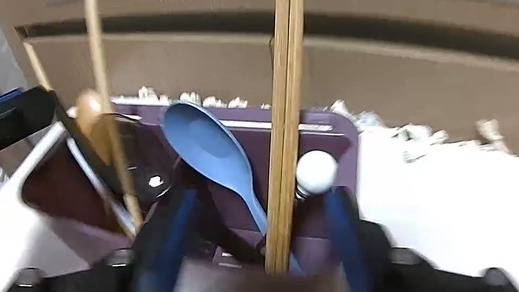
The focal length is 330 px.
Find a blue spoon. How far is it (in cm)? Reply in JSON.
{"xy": [210, 146], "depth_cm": 17.4}
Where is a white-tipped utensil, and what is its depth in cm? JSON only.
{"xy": [315, 170], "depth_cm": 14.0}
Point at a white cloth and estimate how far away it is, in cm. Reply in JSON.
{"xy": [466, 226], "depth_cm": 19.2}
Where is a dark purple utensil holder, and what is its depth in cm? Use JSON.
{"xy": [327, 135], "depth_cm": 15.6}
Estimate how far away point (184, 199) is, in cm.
11.1
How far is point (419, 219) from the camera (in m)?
0.207
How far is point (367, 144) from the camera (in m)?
0.266
